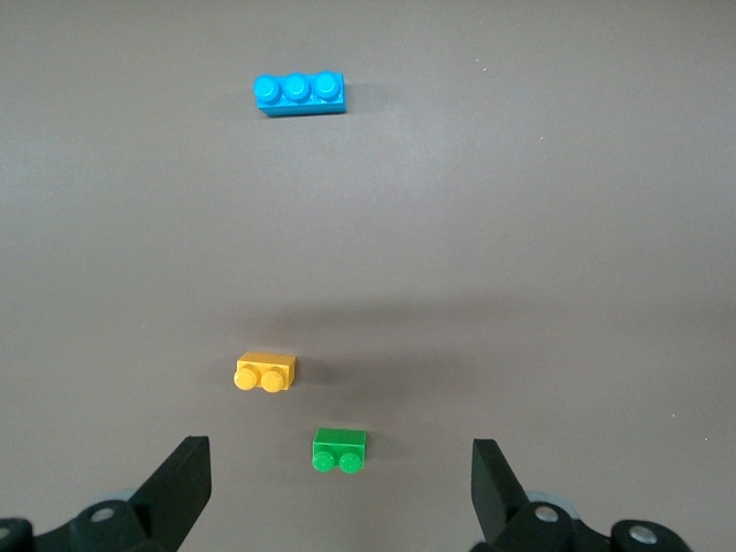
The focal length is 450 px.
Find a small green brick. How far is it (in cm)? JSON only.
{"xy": [336, 447], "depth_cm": 53.2}
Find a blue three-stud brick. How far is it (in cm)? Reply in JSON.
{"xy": [294, 94], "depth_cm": 46.0}
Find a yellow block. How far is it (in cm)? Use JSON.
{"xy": [267, 370], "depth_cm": 51.6}
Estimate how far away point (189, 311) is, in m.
0.55
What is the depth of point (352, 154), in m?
0.52
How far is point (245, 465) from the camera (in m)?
0.58
